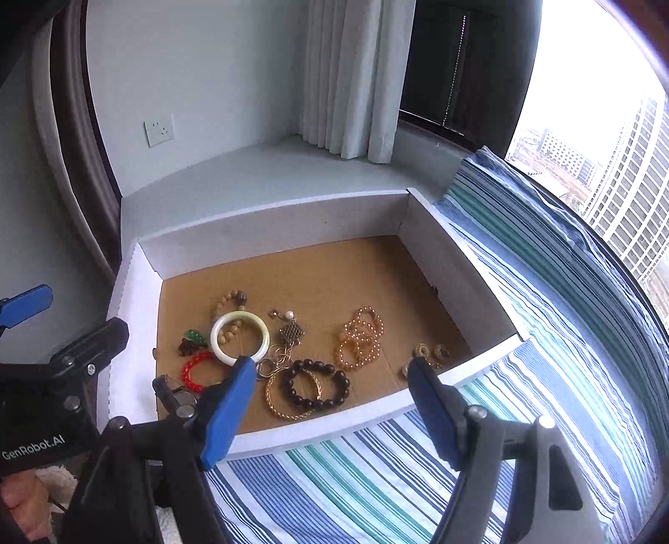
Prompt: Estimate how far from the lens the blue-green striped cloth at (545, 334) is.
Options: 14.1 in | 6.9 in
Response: 14.1 in

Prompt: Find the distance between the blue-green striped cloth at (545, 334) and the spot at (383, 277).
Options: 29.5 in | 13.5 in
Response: 13.5 in

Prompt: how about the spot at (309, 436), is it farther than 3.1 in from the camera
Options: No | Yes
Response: Yes

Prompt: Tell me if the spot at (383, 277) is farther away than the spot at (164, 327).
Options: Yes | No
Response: Yes

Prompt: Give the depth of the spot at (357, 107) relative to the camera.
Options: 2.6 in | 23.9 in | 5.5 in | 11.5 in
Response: 23.9 in

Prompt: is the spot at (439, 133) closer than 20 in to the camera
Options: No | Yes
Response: No

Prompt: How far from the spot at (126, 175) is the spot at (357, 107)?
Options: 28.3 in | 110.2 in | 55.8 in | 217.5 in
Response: 28.3 in

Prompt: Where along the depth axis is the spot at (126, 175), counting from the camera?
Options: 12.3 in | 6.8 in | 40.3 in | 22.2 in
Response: 22.2 in

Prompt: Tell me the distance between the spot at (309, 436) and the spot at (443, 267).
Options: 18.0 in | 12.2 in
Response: 12.2 in

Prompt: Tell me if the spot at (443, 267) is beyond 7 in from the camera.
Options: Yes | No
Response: Yes

